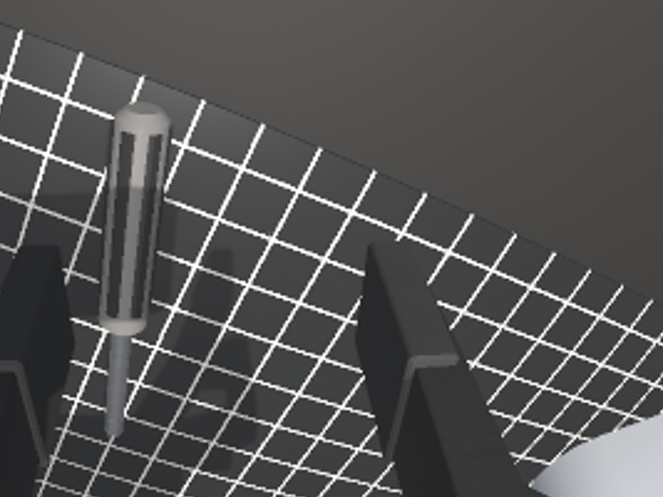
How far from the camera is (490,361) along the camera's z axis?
26.1 cm

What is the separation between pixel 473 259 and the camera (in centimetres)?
23.5

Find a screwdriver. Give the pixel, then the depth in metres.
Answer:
(130, 237), 0.193 metres

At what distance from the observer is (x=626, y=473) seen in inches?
10.88

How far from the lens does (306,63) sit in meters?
0.193

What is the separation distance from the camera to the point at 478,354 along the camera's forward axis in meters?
0.258
